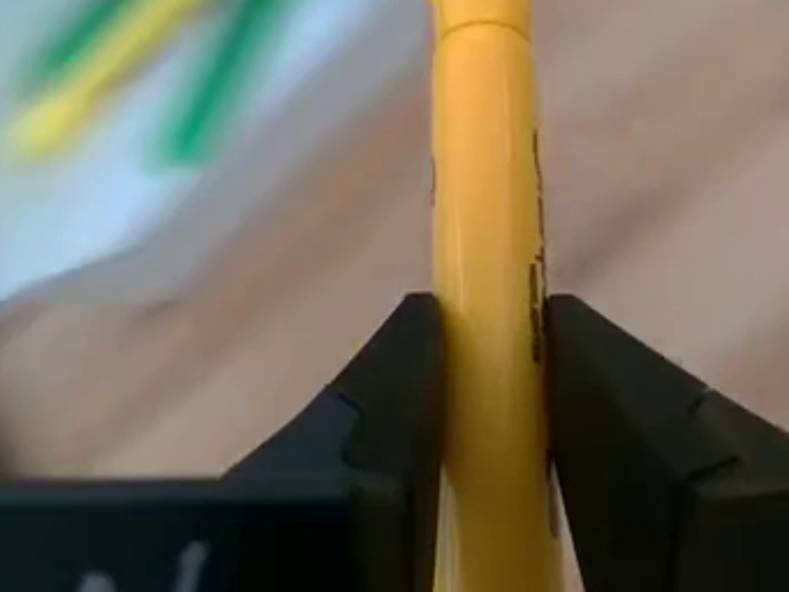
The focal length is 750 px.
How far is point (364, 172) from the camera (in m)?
0.276
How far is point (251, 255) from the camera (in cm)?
28.0
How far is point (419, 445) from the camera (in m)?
0.067
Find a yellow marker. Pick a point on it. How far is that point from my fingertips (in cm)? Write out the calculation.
Where the fingertips would meet: pixel (499, 336), depth: about 11.0 cm
Yellow marker: pixel (498, 576), depth: about 9.2 cm
Forward = object depth - fingertip depth = 9.2 - 11.0 = -1.8 cm
Right of the fingertips: about -0.2 cm
Down from the fingertips: about 2.7 cm
Straight-line distance = sqrt(forward^2 + right^2 + down^2) = sqrt((-1.8)^2 + (-0.2)^2 + 2.7^2) = 3.3 cm
